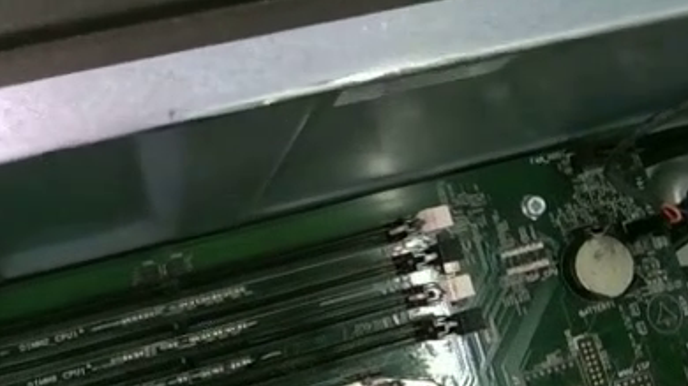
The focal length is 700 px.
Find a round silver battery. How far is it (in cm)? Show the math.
Pixel: (598, 265)
Endpoints: (602, 235), (602, 298)
Apparent size = 298 - 235 = 63 px
True size: about 2.0 cm
Depth = focal length * true size / apparent size = 700 * 2.0 / 63 = 22.2 cm
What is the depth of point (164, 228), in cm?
18.7
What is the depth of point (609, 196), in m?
0.232
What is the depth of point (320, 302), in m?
0.210
